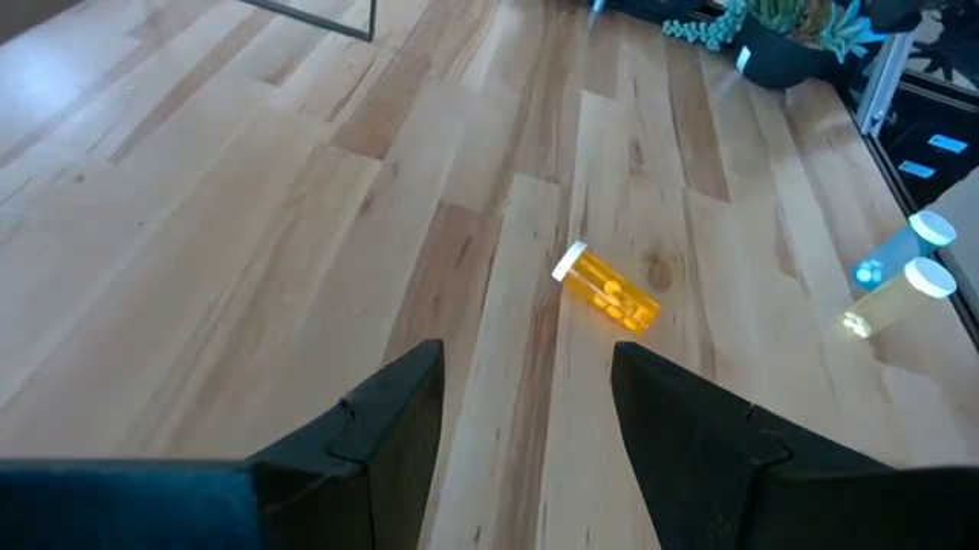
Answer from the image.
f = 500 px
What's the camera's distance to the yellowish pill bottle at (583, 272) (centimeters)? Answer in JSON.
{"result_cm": 29.9}
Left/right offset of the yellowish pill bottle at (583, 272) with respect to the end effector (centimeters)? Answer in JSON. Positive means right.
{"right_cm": 4.4}
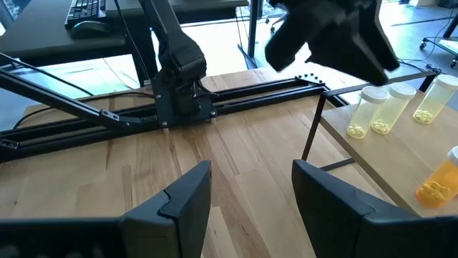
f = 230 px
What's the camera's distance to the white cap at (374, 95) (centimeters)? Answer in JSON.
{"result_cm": 26.0}
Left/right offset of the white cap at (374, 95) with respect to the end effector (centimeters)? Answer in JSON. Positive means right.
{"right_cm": 14.9}
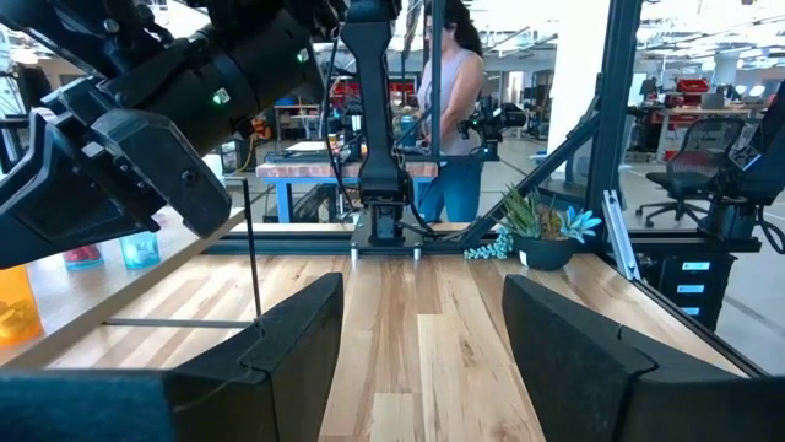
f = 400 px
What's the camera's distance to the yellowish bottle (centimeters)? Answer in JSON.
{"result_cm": 20.1}
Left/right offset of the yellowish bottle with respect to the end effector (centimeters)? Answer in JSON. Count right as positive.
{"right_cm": -20.2}
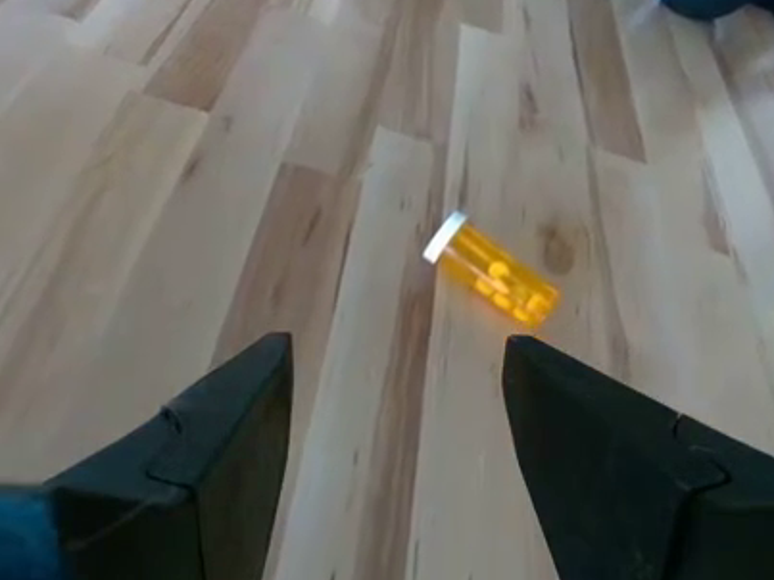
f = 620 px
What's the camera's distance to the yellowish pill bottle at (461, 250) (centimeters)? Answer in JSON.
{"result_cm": 29.9}
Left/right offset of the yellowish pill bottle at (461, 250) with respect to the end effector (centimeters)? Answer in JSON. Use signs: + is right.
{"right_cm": 4.1}
